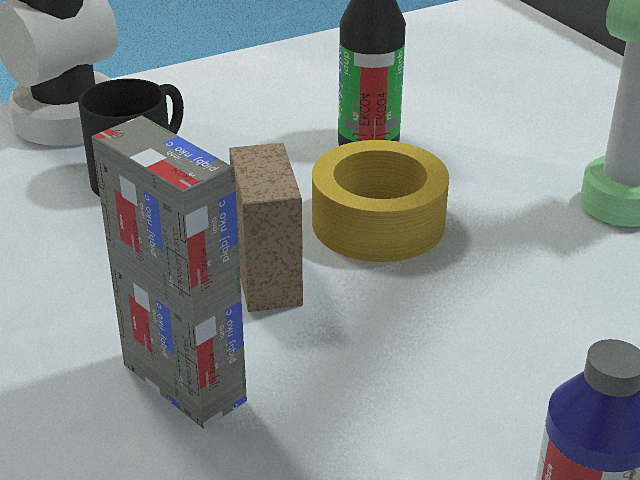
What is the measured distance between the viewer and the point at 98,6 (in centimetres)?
93.9

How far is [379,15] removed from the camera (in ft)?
2.889

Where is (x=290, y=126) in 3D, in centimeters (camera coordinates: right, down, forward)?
(-2.9, -11.0, 100.1)

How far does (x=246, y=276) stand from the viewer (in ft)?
2.452

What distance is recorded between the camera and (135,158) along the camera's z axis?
59.2cm

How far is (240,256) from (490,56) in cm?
48.0

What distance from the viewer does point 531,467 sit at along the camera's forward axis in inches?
25.29

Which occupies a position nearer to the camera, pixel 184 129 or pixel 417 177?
pixel 417 177

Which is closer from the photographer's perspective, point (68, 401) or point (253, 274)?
point (68, 401)

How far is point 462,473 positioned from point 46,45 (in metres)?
0.528

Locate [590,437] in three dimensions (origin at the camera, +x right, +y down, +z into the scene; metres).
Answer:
(0.139, 0.102, 0.533)

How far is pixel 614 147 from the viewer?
2.757ft

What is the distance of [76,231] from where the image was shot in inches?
33.59

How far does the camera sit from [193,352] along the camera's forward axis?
0.634 meters

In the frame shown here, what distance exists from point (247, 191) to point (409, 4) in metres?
2.185

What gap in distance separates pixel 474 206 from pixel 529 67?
28.8cm

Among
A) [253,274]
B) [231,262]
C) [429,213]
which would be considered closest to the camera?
[231,262]

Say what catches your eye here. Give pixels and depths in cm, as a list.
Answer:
- box [268,227]: 72.7 cm
